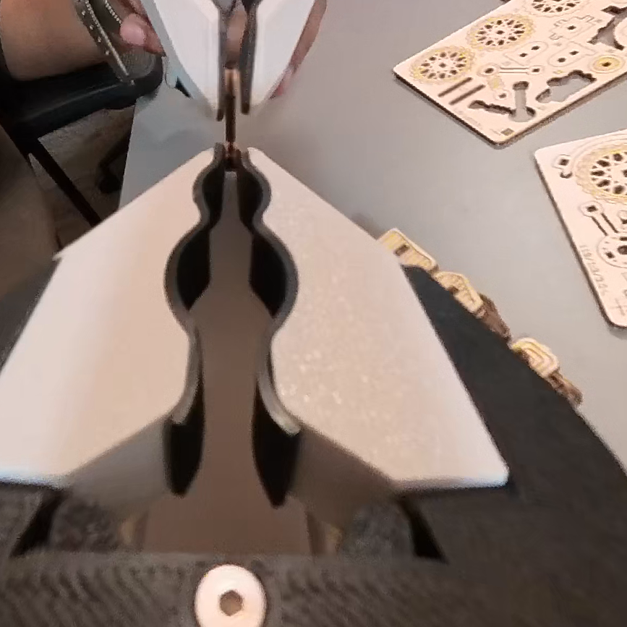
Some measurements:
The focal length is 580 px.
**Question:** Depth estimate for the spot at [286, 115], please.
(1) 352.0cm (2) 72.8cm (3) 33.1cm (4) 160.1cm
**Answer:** (3) 33.1cm

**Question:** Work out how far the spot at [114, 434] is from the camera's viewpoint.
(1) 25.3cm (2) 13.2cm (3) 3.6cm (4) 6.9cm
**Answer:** (4) 6.9cm

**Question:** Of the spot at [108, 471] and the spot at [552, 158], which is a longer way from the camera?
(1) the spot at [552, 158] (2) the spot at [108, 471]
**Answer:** (1) the spot at [552, 158]

